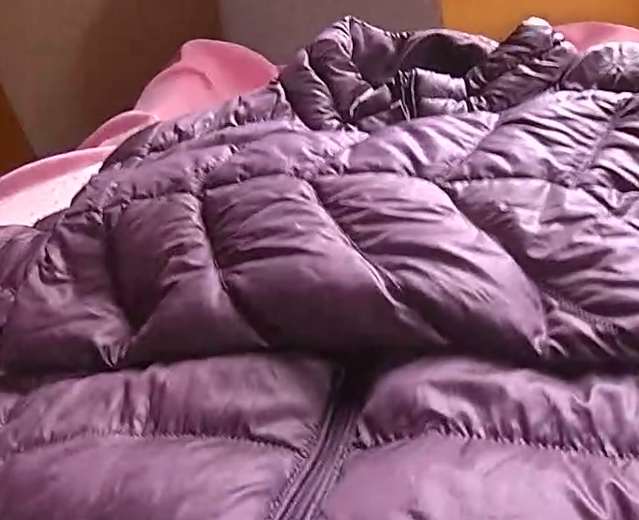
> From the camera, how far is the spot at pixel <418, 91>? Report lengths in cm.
29.3 centimeters
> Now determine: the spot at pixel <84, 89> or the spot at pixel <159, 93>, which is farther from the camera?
the spot at pixel <84, 89>
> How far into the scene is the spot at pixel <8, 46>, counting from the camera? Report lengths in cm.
150.6 centimeters
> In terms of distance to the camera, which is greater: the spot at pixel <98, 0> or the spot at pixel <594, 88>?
the spot at pixel <98, 0>
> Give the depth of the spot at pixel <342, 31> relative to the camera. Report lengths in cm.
32.5 centimeters
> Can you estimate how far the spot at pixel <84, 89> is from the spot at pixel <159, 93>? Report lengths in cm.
85.4 centimeters
